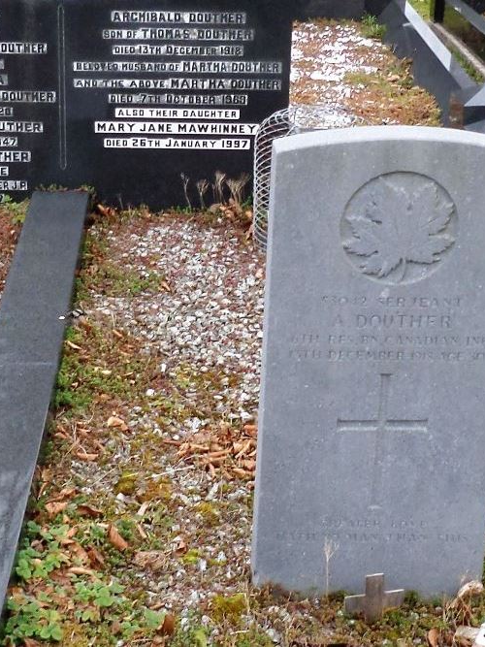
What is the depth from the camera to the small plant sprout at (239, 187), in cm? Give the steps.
Opposite edges: (242, 173), (242, 203)
Real size across the line of sight ≈ 21.3 cm
Size in the image = 203 − 173 = 30 px
Focal length ≈ 1150 px
Depth = focal length × real size / size in the image = 1150 × 21.3 / 30 = 816.5 cm
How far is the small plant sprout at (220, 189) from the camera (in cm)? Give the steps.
Opposite edges: (220, 170), (218, 203)
Real size across the line of sight ≈ 22.7 cm
Size in the image = √((220 − 218)² + (203 − 170)²) = 33 px
Depth = focal length × real size / size in the image = 1150 × 22.7 / 33 = 791.1 cm
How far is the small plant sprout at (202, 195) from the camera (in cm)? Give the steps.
Opposite edges: (199, 179), (205, 207)
Real size across the line of sight ≈ 19.8 cm
Size in the image = √((205 − 199)² + (207 − 179)²) = 29 px
Depth = focal length × real size / size in the image = 1150 × 19.8 / 29 = 785.2 cm
